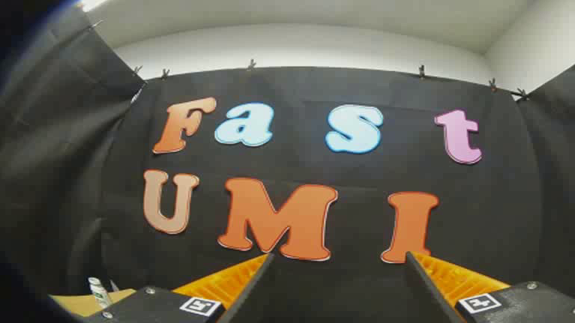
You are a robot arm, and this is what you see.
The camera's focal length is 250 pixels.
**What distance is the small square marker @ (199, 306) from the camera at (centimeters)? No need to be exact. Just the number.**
8

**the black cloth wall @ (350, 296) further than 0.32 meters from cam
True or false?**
True.

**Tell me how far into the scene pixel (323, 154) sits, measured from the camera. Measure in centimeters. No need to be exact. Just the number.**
80

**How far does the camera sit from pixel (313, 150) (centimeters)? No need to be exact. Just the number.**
81

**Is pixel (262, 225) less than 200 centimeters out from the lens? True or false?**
True.

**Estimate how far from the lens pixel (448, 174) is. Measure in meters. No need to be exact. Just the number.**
0.69

